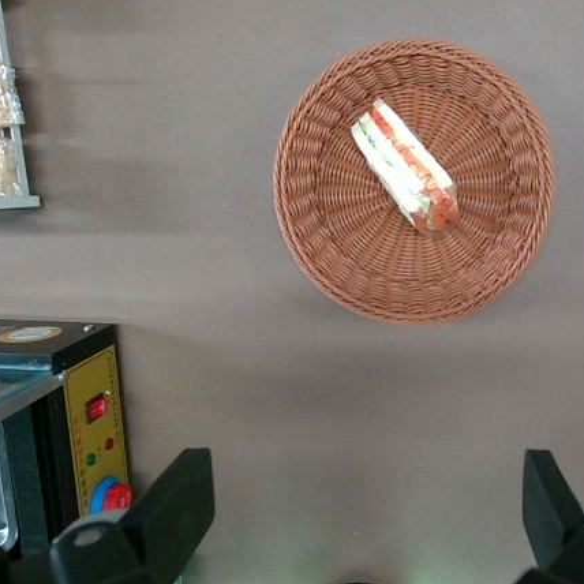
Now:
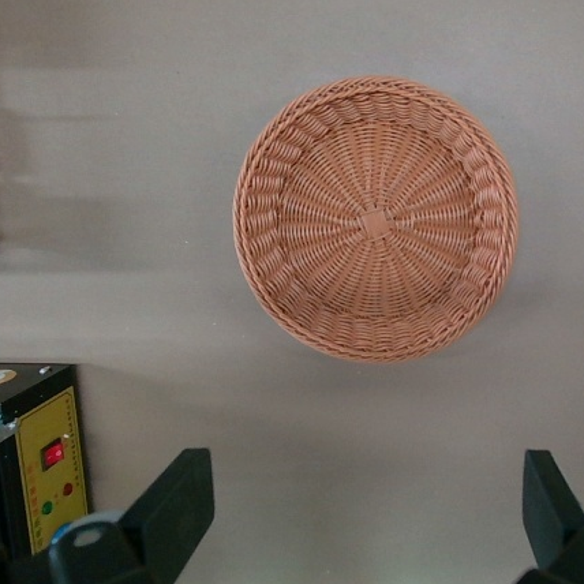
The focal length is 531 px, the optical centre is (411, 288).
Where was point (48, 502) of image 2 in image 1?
[92, 454]
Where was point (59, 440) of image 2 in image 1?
[102, 395]
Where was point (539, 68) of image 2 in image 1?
[578, 34]
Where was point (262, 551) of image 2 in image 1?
[293, 511]
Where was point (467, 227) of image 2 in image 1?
[502, 192]
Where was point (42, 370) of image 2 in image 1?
[86, 328]
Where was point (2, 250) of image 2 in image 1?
[48, 210]
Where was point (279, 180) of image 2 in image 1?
[317, 144]
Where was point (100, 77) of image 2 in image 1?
[144, 40]
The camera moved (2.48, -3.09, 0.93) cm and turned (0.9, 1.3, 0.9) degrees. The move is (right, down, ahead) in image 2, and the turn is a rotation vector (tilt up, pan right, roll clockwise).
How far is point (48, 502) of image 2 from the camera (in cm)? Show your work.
In image 1: (92, 454)
Lens distortion: small
Without the rotation = (92, 454) rotated by (-0.9, -1.3, -0.9) degrees = (76, 471)
Disparity in y = 471 - 502 = -31 px
Pixels from centre = 471 - 288 = 183 px
Depth = (focal length * move down - pixels from centre * move ahead) / disparity = (531 * (-3.09) - 183 * 0.93) / (-31) = (-1640.79 - 170.19) / (-31) = -1810.98 / (-31) = 58.4 cm
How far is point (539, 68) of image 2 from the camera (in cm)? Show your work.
In image 1: (578, 34)
Lens distortion: small
Without the rotation = (578, 34) rotated by (-0.9, -1.3, -0.9) degrees = (560, 43)
Disparity in y = 43 - 68 = -25 px
Pixels from centre = 43 - 288 = -245 px
Depth = (focal length * move down - pixels from centre * move ahead) / disparity = (531 * (-3.09) - (-245) * 0.93) / (-25) = (-1640.79 - (-227.85)) / (-25) = -1412.94 / (-25) = 56.5 cm
